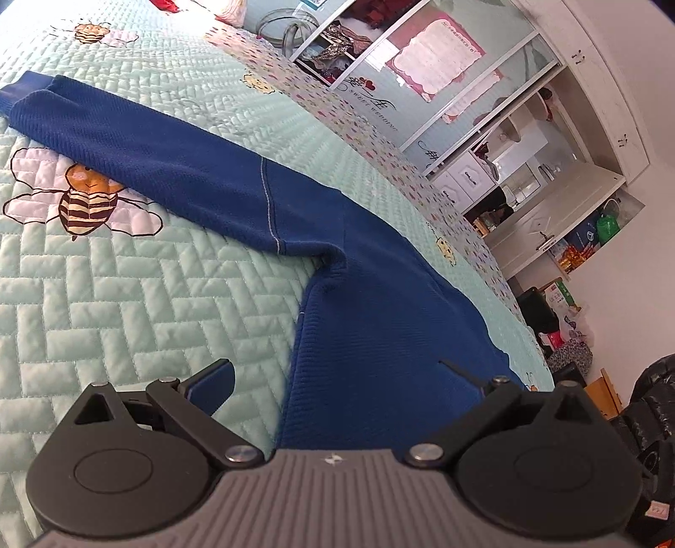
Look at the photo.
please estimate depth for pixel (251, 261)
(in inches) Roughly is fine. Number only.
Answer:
9
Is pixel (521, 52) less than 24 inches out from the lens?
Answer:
No.
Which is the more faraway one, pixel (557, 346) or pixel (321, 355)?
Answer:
pixel (557, 346)
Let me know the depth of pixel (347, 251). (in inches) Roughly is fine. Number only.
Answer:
13
